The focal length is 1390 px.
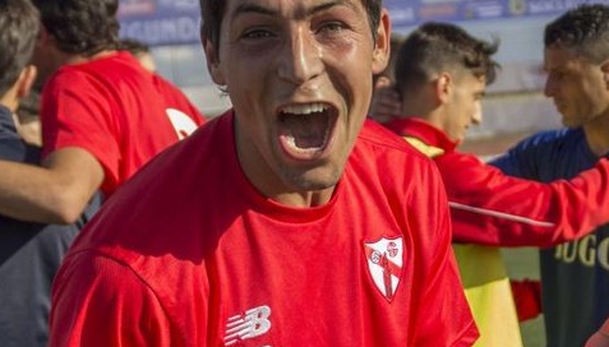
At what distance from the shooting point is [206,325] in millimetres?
2243

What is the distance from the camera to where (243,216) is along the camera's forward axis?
2.32m

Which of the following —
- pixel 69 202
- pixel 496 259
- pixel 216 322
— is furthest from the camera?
pixel 496 259

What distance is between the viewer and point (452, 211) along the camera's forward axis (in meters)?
4.46

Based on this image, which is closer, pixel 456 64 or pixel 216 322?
pixel 216 322

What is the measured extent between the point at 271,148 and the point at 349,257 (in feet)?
0.85

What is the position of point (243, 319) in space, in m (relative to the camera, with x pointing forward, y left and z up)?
(2.27, 0.10, -0.24)

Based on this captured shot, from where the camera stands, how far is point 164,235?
2.23 m

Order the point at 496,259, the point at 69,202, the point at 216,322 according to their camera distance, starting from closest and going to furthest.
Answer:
the point at 216,322, the point at 69,202, the point at 496,259

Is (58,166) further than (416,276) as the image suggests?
Yes

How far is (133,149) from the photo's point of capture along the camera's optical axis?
4361 mm

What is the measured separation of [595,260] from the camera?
4.61 metres

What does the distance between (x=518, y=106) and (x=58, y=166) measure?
31.6m

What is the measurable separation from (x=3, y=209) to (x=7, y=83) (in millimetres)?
463

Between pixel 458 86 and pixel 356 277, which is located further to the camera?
pixel 458 86

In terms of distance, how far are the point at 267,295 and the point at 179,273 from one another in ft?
0.54

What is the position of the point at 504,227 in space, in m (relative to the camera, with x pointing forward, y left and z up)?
(4.40, -0.64, -0.17)

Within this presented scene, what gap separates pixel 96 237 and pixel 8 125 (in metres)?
1.85

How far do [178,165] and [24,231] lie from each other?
159 centimetres

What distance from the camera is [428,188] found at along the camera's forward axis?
104 inches

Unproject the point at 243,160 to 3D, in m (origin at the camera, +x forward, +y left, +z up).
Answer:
(2.36, 0.10, 0.02)

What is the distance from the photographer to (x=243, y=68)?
227 cm

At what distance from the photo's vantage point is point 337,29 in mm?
2309
